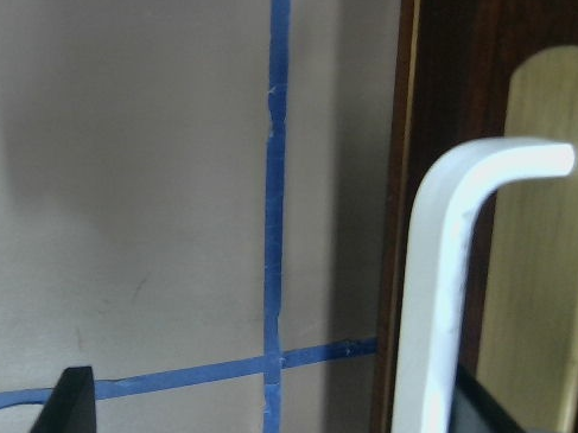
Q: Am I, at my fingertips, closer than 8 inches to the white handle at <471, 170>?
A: Yes
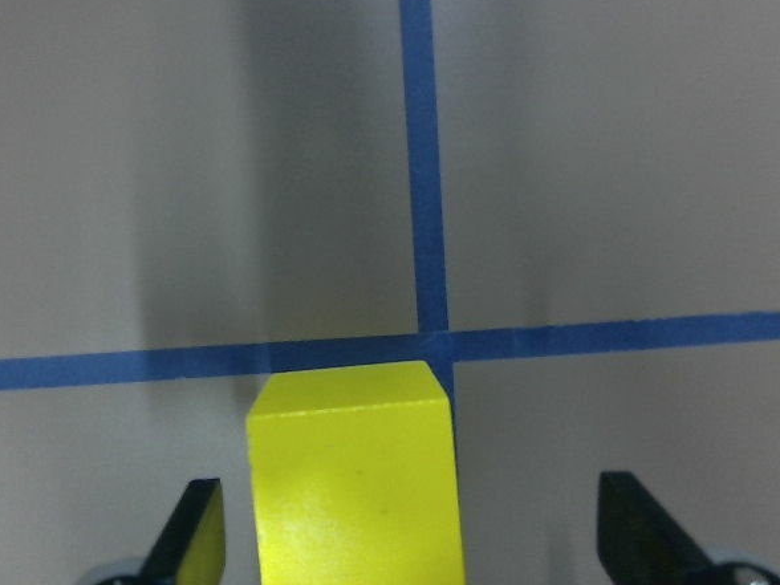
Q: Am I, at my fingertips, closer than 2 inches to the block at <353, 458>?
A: Yes
